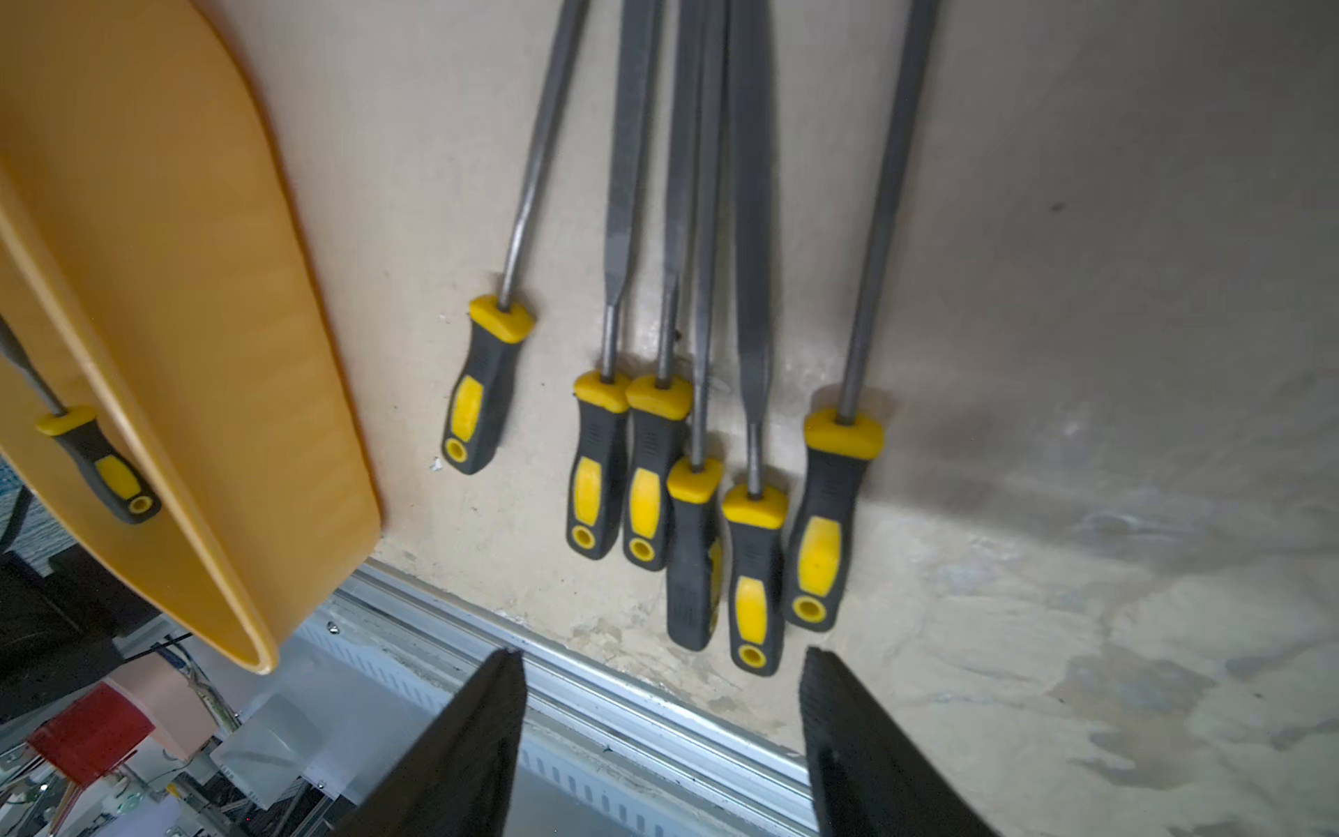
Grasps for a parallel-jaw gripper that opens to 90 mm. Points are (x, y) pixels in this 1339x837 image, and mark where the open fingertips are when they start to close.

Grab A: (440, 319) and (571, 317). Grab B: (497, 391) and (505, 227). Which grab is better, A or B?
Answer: A

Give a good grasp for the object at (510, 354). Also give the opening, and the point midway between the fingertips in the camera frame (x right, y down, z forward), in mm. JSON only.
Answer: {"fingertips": [[458, 277], [563, 350]], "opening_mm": 38, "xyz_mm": [-43, -27, 134]}

